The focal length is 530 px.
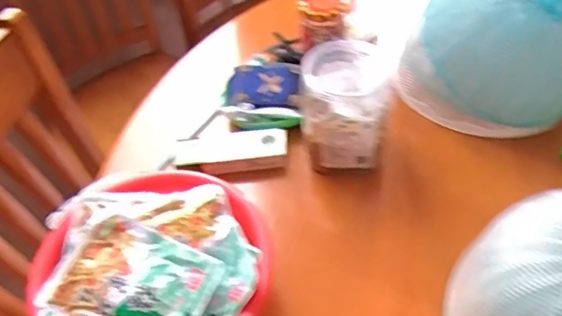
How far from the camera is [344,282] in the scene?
57.3 centimetres

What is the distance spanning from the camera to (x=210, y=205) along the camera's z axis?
0.557 m

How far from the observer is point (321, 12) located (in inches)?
28.46

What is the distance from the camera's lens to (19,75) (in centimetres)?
68.3

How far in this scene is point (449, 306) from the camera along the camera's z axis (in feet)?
1.729

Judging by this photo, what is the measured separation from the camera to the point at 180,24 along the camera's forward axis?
147.5 cm

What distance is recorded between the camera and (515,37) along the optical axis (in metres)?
0.628

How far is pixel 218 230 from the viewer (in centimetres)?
53.7

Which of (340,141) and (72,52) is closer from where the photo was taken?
(340,141)

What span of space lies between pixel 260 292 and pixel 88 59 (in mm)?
1133

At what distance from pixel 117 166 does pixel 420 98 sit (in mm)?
418

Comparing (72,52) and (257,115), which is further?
(72,52)

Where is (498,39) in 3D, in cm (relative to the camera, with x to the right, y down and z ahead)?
(26.2, -14.3, 64.0)

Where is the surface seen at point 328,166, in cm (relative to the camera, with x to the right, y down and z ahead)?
(6.0, 1.1, 66.7)

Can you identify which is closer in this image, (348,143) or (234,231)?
(234,231)

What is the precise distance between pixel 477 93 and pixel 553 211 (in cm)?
21.2

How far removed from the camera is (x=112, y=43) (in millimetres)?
1430

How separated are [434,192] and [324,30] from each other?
27.3 centimetres

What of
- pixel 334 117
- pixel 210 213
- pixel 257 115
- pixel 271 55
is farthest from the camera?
pixel 271 55

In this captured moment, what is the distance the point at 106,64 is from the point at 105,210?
0.935 meters

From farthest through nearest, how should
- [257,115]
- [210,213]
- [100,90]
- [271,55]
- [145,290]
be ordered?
[100,90] → [271,55] → [257,115] → [210,213] → [145,290]

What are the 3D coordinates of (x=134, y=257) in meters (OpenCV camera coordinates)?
(-0.142, 0.096, 0.515)

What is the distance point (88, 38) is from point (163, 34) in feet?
0.637
